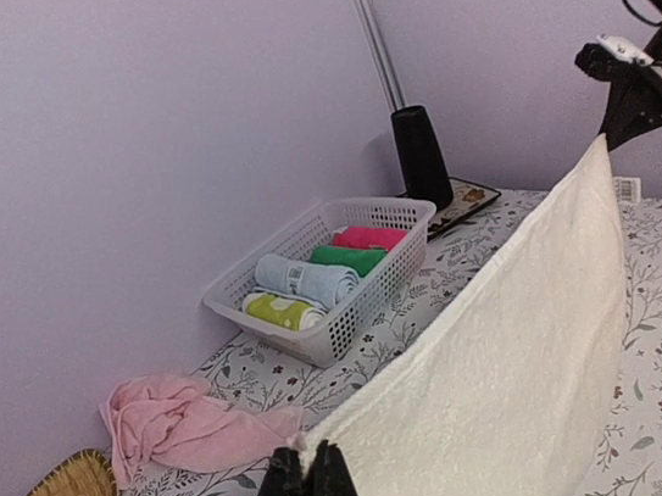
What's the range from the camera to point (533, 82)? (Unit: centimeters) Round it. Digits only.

73

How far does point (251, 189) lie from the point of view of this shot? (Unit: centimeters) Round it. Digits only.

71

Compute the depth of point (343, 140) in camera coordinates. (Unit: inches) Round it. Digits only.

34

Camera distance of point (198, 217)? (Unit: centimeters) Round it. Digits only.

64

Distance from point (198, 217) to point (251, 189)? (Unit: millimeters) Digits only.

116

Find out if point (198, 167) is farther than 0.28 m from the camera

yes

